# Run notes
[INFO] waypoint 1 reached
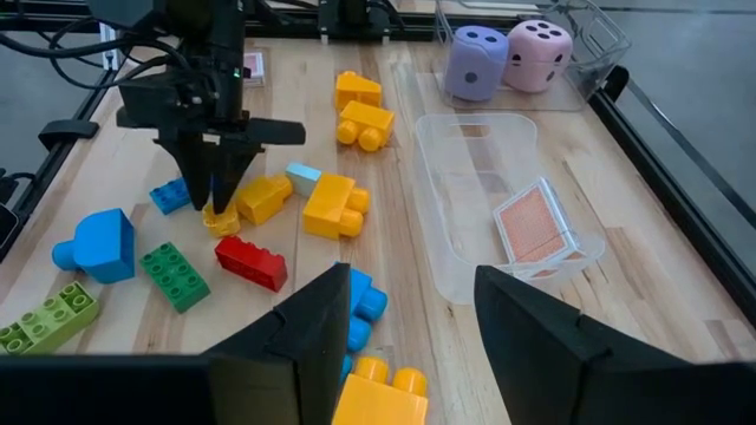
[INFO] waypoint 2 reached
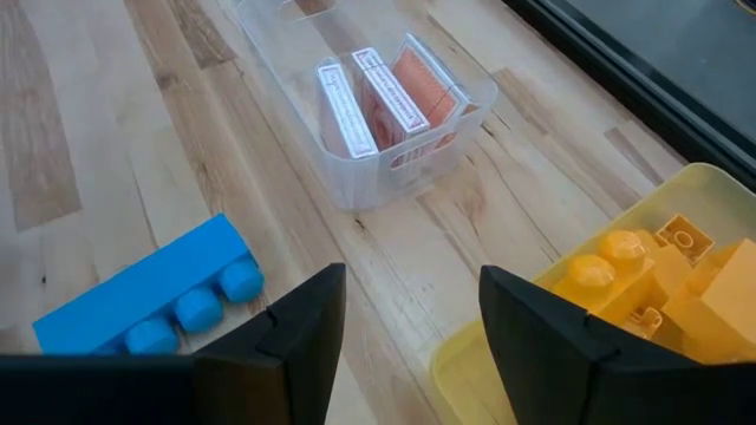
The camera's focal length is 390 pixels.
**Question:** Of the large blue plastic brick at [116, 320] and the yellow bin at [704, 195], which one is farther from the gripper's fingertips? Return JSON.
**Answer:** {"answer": "yellow bin"}

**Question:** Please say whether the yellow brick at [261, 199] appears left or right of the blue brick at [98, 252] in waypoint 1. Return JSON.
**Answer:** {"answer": "right"}

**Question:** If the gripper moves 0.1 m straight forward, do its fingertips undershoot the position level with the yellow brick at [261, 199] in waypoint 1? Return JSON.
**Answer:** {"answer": true}

